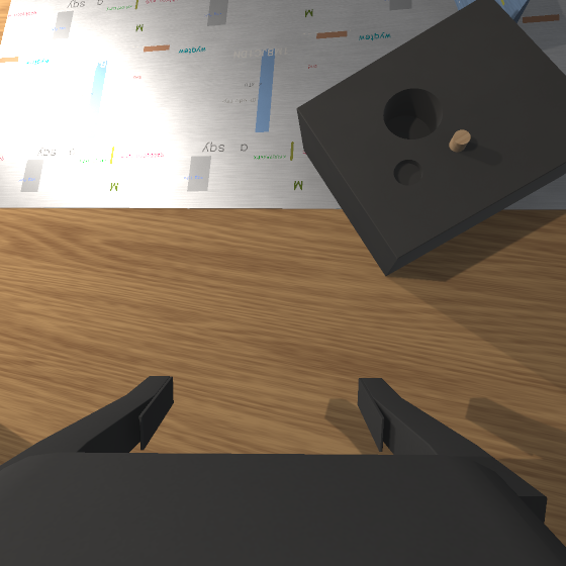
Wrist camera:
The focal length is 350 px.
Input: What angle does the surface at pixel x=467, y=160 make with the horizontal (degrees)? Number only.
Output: 0
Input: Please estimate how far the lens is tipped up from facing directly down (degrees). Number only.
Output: 14
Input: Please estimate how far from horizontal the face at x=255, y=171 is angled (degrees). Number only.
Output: 0
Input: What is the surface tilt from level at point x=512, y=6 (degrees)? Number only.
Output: 79
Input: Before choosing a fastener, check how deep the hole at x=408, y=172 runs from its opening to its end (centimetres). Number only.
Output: 0.4
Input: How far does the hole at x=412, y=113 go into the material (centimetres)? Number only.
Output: 2.6
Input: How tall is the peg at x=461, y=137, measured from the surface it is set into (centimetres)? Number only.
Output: 0.8
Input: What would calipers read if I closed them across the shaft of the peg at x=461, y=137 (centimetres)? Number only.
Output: 0.9
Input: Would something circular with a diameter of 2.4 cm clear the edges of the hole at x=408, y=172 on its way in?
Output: No
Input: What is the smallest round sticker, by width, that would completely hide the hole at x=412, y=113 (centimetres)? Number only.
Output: 3.4
